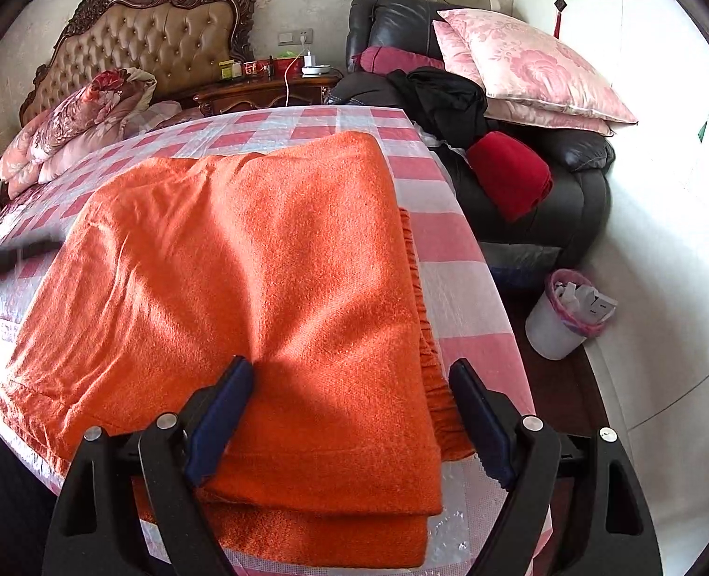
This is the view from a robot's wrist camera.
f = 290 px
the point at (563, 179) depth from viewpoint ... 60.2 centimeters
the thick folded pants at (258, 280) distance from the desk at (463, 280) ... 12.2 centimeters
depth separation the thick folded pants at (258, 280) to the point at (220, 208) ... 3.8 centimeters
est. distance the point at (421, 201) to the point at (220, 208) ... 15.6 centimeters
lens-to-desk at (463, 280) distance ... 17.5 centimeters
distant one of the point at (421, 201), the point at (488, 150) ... the point at (488, 150)
